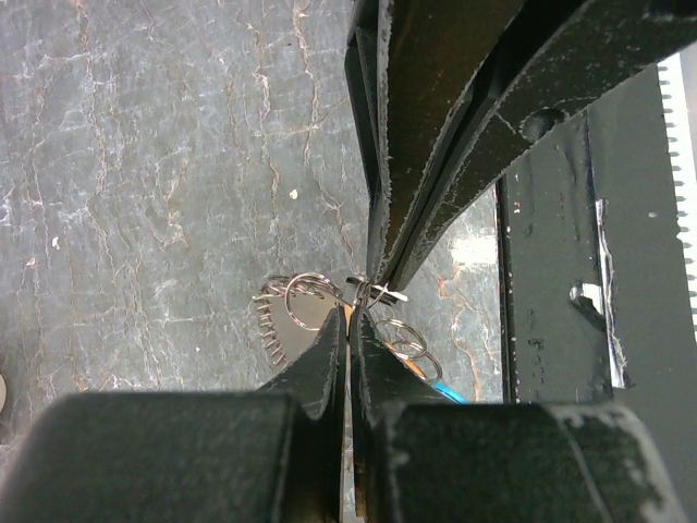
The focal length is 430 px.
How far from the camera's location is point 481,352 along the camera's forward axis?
290 millimetres

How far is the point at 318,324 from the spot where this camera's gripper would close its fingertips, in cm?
16.0

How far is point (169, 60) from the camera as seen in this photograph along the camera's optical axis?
363 mm

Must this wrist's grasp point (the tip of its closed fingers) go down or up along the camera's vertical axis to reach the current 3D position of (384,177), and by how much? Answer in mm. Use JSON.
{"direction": "up", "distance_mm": 40}

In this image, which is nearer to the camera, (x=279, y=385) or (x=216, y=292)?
(x=279, y=385)

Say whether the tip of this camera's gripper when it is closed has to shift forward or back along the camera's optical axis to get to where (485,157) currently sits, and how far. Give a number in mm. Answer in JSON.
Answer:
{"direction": "back", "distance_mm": 54}

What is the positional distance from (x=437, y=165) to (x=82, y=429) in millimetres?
87

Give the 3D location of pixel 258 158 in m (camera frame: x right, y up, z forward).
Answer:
(-0.076, 0.082, 0.336)

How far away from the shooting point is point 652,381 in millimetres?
269

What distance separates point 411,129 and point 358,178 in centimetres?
23.6

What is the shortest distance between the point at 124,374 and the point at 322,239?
18.1cm

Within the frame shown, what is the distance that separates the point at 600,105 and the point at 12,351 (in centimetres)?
48.4

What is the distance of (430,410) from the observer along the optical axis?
33 millimetres

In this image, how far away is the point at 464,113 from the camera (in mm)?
87

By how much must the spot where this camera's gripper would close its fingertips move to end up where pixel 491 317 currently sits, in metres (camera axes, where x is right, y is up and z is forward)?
(0.096, -0.019, 0.144)

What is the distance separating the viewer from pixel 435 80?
77 millimetres

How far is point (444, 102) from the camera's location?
82 mm

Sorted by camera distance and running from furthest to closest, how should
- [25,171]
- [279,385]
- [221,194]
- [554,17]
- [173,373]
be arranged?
1. [25,171]
2. [221,194]
3. [173,373]
4. [279,385]
5. [554,17]

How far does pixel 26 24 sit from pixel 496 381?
50.7cm

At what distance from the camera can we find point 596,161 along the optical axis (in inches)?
11.75

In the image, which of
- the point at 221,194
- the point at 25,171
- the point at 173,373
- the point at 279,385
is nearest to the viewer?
the point at 279,385

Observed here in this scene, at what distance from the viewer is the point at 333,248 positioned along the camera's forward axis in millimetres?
315

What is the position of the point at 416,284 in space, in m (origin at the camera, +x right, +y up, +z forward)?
(0.044, -0.016, 0.303)

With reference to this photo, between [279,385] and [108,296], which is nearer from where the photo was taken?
[279,385]

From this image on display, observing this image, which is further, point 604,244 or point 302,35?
point 302,35

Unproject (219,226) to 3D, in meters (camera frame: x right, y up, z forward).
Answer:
(-0.105, 0.028, 0.330)

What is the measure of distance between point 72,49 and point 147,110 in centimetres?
10.3
